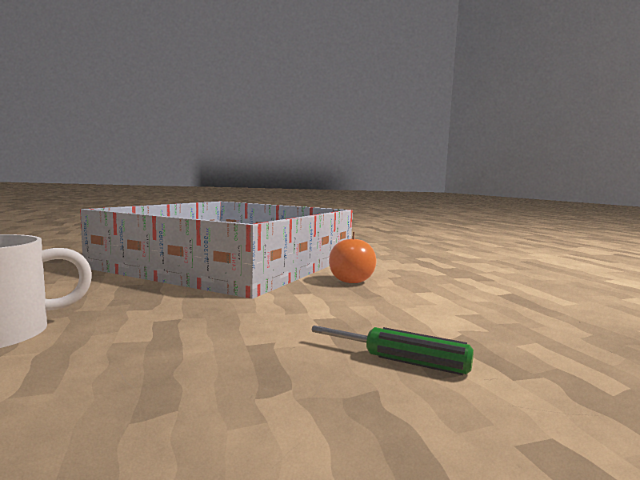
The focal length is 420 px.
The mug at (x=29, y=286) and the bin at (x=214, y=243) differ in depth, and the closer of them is the mug.
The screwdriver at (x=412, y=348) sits 30.8cm from the camera.
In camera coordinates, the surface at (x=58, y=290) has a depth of 48.0cm.
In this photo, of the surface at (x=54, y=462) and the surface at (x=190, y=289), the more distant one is the surface at (x=190, y=289).
